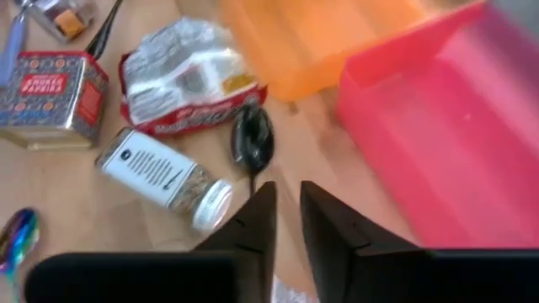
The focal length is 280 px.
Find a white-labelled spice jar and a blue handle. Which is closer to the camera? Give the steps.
White-labelled spice jar: at (174, 182), depth: about 21.3 cm
Blue handle: at (18, 32), depth: about 30.7 cm
Depths: 21.3 < 30.7
Closer: white-labelled spice jar
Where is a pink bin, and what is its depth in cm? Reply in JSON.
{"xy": [439, 99], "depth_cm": 30.2}
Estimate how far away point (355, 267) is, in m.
0.057
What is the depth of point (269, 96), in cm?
29.6
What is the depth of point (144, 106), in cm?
25.0
